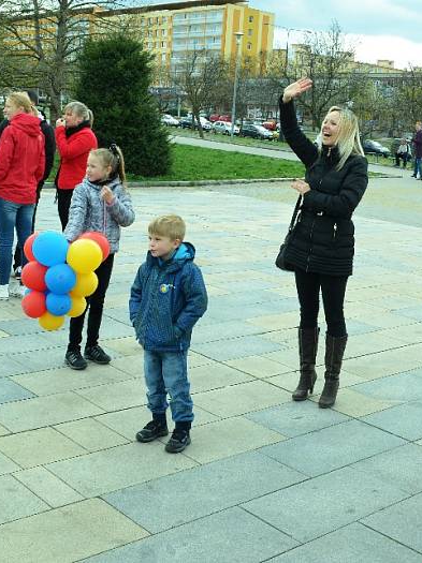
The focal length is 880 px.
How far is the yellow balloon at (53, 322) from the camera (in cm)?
612.5
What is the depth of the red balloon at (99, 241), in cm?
628.3
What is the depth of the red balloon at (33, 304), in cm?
606.6
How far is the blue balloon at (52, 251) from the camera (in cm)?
599.2
